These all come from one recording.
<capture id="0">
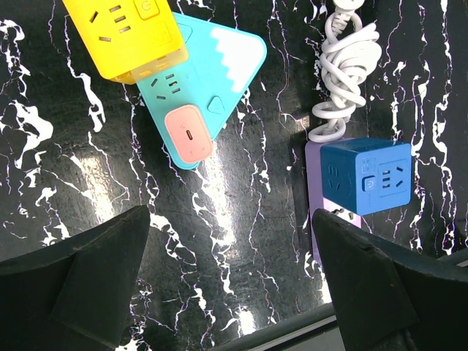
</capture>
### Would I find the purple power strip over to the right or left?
right

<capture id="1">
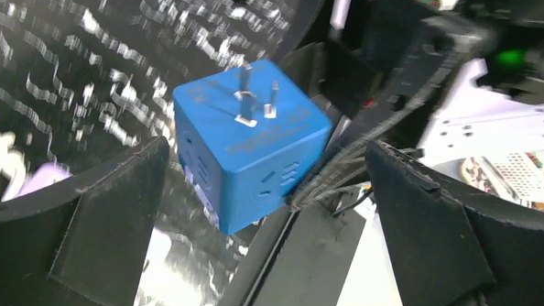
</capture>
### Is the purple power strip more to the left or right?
left

